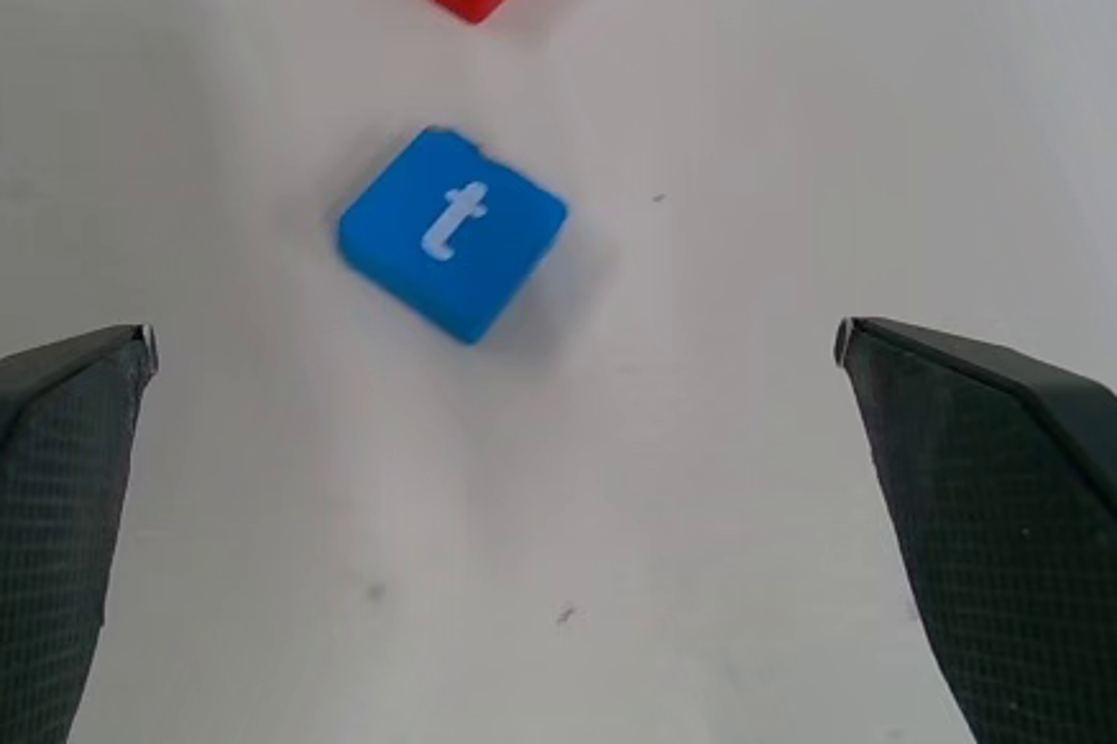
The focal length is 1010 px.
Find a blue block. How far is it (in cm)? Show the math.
Position in the image: (453, 228)
Edge pixels: (378, 178), (525, 280)
Span in pixels = sqrt((525 - 378)^2 + (280 - 178)^2) = 179 px
Real span: about 3.2 cm
Distance from the camera = focal length * real span / span in pixels = 1010 * 3.2 / 179 = 18.1 cm
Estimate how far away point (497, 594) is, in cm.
15.5
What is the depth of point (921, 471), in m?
0.089
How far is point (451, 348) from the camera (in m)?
0.174
